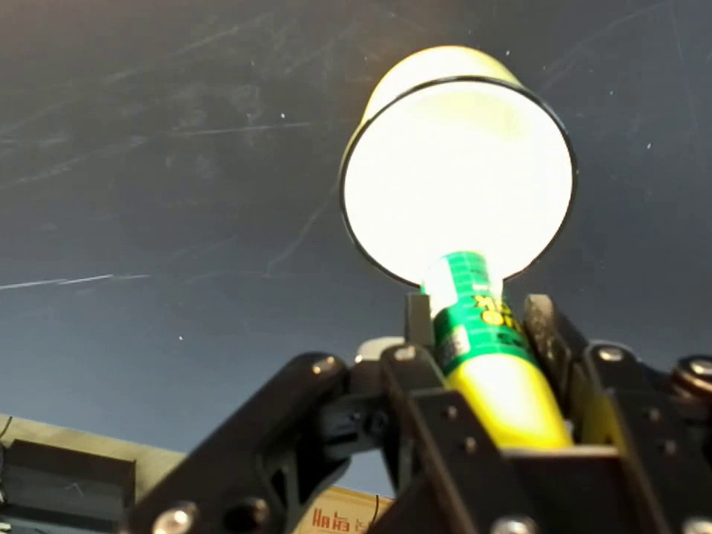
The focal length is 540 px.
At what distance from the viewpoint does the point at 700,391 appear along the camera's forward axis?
10.6cm

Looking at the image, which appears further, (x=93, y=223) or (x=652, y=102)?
(x=93, y=223)

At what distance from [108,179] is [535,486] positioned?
0.317m

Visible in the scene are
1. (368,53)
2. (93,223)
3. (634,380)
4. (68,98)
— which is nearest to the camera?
(634,380)

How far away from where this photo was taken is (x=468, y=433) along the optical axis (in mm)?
91

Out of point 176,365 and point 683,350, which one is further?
point 176,365

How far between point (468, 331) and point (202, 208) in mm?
235

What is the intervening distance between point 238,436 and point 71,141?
0.919 feet

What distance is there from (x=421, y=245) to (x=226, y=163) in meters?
0.160

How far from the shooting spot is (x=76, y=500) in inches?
62.88

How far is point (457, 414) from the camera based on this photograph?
9.6cm

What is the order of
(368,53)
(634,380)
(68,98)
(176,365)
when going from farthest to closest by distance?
(176,365) → (68,98) → (368,53) → (634,380)

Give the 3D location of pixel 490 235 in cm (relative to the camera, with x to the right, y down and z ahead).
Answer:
(5.0, -1.2, 20.0)

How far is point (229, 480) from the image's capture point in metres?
0.087

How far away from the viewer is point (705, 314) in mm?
346

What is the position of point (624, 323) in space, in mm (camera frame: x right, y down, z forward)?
(180, 38, 355)

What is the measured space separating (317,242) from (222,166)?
0.236 feet

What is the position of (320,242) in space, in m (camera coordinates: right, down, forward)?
(-0.022, -0.015, 0.341)

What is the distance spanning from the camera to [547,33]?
265mm

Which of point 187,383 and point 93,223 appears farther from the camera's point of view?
point 187,383

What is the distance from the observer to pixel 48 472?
1.551 metres

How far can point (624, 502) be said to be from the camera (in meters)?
0.078

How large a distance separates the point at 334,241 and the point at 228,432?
24.3 centimetres
